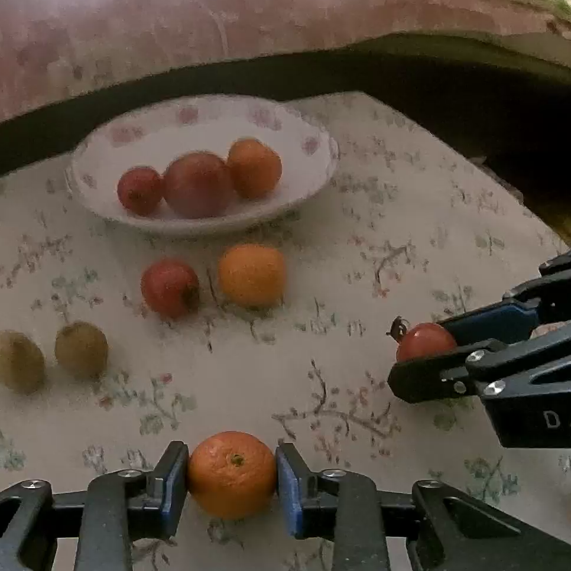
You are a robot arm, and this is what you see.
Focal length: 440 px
1. open gripper how much for the red fruit near (168, 284) in mm?
The red fruit near (168, 284) measures 28 millimetres across.
2. Which is farther out, the red fruit near (168, 284) or the white flower-rimmed plate?
Comparing the white flower-rimmed plate and the red fruit near (168, 284), the more distant object is the white flower-rimmed plate.
